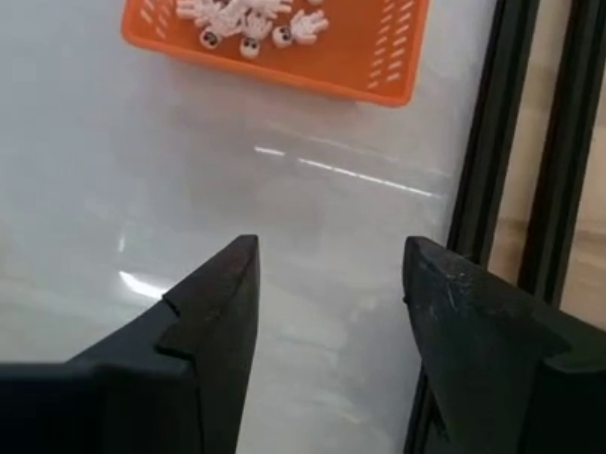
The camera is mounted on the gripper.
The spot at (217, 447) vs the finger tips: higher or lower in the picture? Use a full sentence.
The spot at (217, 447) is lower in the picture.
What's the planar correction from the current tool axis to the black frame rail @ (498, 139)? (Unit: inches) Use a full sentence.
To line the gripper up with the black frame rail @ (498, 139) in its own frame, it should move 4.6 inches right and 1.1 inches down.
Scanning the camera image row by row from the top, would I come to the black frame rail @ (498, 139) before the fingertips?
Yes.
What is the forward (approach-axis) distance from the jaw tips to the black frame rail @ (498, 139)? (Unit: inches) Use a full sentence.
The fingertips would come level with the black frame rail @ (498, 139) after a forward move of 8.1 inches.
